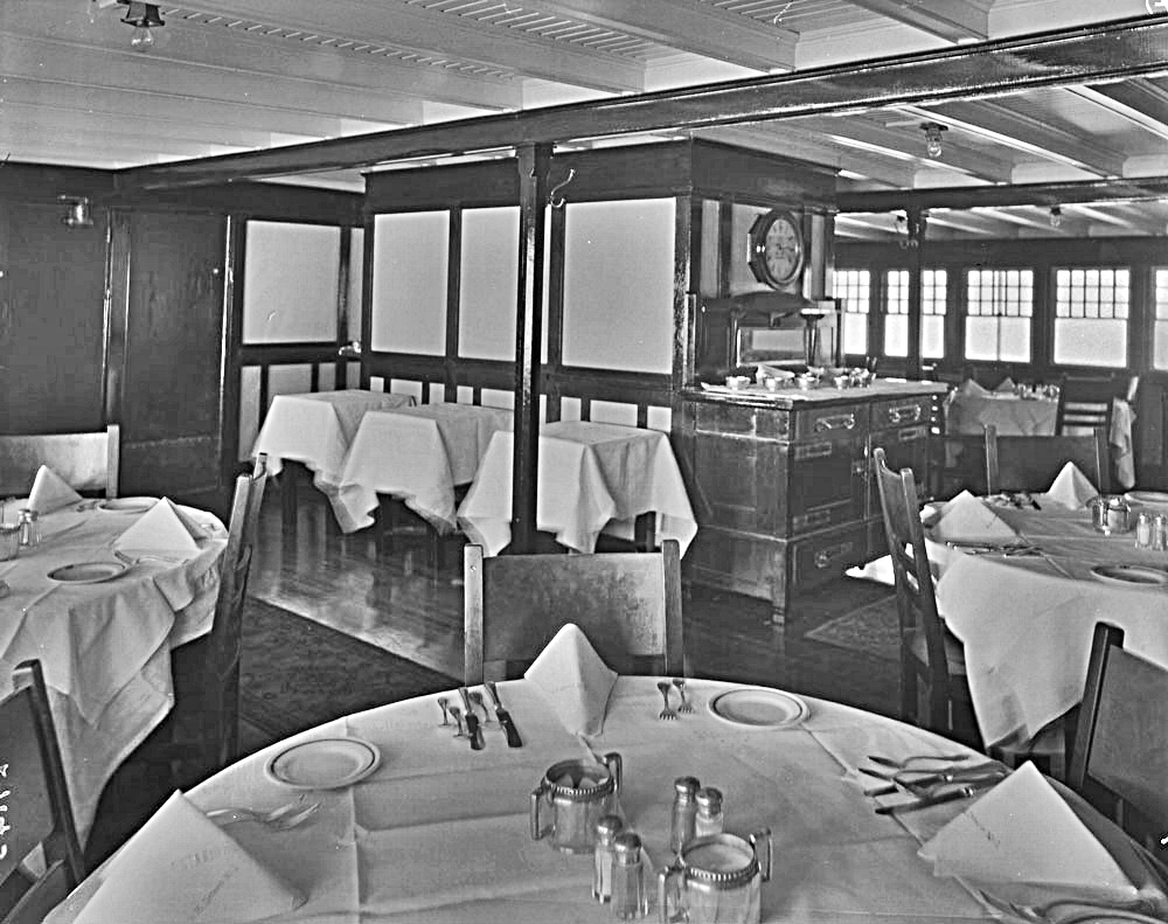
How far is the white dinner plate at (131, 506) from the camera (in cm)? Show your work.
Edges: (97, 505), (154, 505)
True span ≈ 15.8 cm
Span in pixels = 154 − 97 = 57 px
Focal length ≈ 1040 px
Depth = focal length × true span / span in pixels = 1040 × 15.8 / 57 = 288.3 cm
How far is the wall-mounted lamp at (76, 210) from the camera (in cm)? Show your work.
Edges: (62, 218), (92, 217)
True span ≈ 9.6 cm
Span in pixels = √((92 − 62)² + (218 − 217)²) = 30 px
Depth = focal length × true span / span in pixels = 1040 × 9.6 / 30 = 332.8 cm
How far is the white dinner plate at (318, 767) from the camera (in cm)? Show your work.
Edges: (267, 767), (382, 762)
True span ≈ 15.2 cm
Span in pixels = √((382 − 267)² + (767 − 762)²) = 115 px
Depth = focal length × true span / span in pixels = 1040 × 15.2 / 115 = 137.5 cm
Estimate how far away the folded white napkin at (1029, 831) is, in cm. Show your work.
Edges: (923, 859), (1138, 859)
True span ≈ 23.5 cm
Span in pixels = 1138 − 923 = 215 px
Depth = focal length × true span / span in pixels = 1040 × 23.5 / 215 = 113.7 cm
